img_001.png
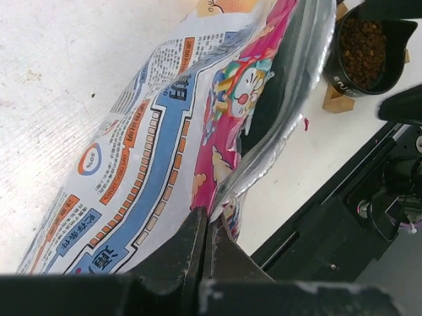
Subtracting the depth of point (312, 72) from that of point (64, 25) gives 0.27 m.
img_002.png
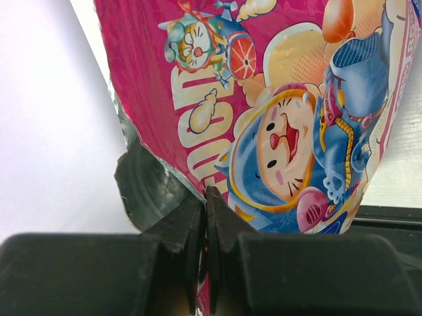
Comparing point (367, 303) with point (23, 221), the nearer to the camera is point (367, 303).
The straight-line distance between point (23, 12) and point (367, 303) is 0.90 m.
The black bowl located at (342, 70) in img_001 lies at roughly 0.46 m from the camera.
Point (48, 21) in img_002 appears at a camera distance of 0.71 m.
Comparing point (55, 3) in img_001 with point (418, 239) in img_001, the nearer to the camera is point (55, 3) in img_001.
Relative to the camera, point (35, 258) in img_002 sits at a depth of 0.03 m.
